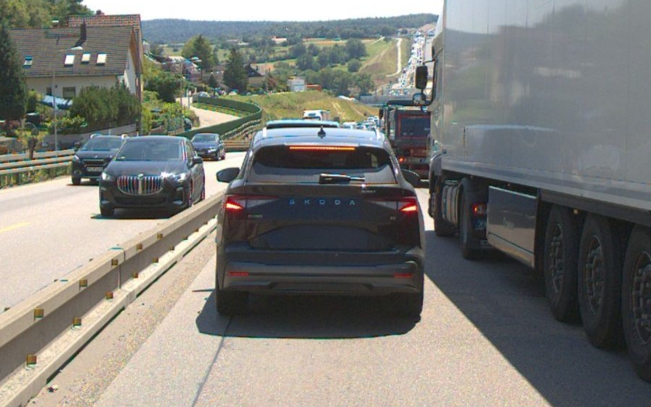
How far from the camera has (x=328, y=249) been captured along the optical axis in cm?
939

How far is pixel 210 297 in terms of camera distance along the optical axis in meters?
11.5

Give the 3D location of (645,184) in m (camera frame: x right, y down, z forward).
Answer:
(2.08, -0.12, 7.59)

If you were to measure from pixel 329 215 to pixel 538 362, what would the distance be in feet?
6.79

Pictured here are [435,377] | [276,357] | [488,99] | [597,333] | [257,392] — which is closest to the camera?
[257,392]

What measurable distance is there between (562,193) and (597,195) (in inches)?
45.8

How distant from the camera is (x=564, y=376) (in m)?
7.80

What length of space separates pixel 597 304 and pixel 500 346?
891 mm

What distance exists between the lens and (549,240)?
10519 millimetres

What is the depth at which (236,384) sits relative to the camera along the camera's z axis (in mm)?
7458

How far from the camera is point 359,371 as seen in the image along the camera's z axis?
310 inches

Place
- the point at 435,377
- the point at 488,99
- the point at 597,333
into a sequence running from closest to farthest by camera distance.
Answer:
the point at 435,377, the point at 597,333, the point at 488,99

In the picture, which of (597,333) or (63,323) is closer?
(63,323)

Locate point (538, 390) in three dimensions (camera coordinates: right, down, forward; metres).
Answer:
(1.33, 1.11, 7.33)

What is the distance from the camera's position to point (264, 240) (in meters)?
9.39

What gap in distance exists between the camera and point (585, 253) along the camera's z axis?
31.2 ft

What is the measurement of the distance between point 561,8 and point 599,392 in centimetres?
378

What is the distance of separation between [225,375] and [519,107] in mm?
5239

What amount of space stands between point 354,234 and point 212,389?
246 centimetres

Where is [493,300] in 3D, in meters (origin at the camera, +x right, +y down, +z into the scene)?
(1.64, 0.90, 11.44)

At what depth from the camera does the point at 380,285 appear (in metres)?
9.33

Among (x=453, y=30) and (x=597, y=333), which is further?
(x=453, y=30)

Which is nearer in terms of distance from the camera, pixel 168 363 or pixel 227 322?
pixel 168 363
